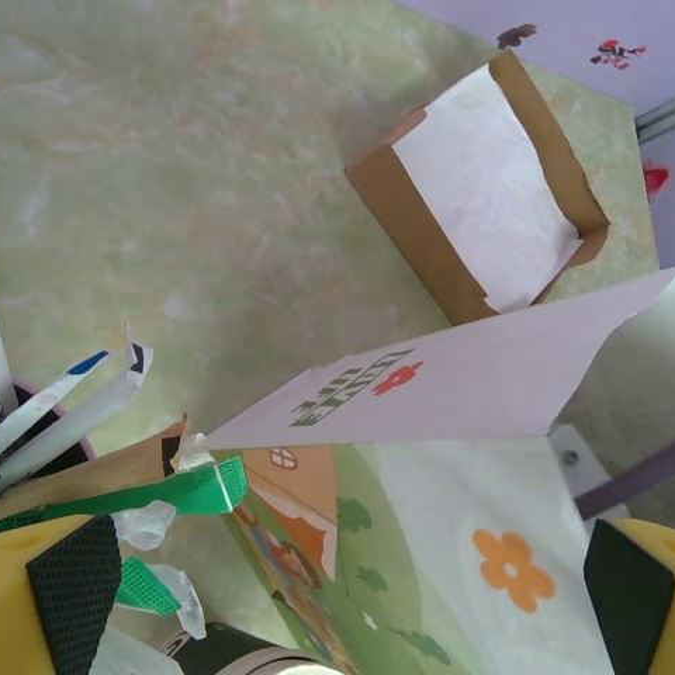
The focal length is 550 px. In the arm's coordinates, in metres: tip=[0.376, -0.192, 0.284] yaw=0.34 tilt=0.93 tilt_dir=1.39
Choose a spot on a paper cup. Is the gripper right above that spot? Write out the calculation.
Paper cup: at (227, 653)
Where the gripper would land: (215, 497)
Gap right in the picture ≈ 0.056 m
Gap up in the picture ≈ -0.075 m
Picture right, in the arm's axes = (cos(yaw), sin(yaw)) = (cos(0.34), sin(0.34)) = (0.943, 0.333)
Picture up, in the arm's axes = (-sin(yaw), cos(yaw)) = (-0.333, 0.943)
Move = gap right × picture right + gap up × picture up = 0.056 × (0.943, 0.333) + (-0.075) × (-0.333, 0.943) = (0.078, -0.052) m
Goal = tip + move = (0.376, -0.192) + (0.078, -0.052) = (0.454, -0.244) m
Length of the move = √(0.078² + (-0.052)²) = 0.094 m
Lined up (within 0.02 m)? 0.094 ≥ 0.02, so no
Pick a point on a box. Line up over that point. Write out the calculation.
Box: at (377, 175)
Where the gripper would land: (215, 497)
Gap right in the picture ≈ 0.173 m
Gap up in the picture ≈ 0.238 m
Picture right, in the arm's axes = (cos(yaw), sin(yaw)) = (cos(0.34), sin(0.34)) = (0.943, 0.333)
Picture up, in the arm's axes = (-sin(yaw), cos(yaw)) = (-0.333, 0.943)
Move = gap right × picture right + gap up × picture up = 0.173 × (0.943, 0.333) + 0.238 × (-0.333, 0.943) = (0.084, 0.282) m
Goal = tip + move = (0.376, -0.192) + (0.084, 0.282) = (0.460, 0.090) m
Length of the move = √(0.084² + 0.282²) = 0.294 m
Lined up before moving (within 0.02 m)? 0.294 ≥ 0.02, so no
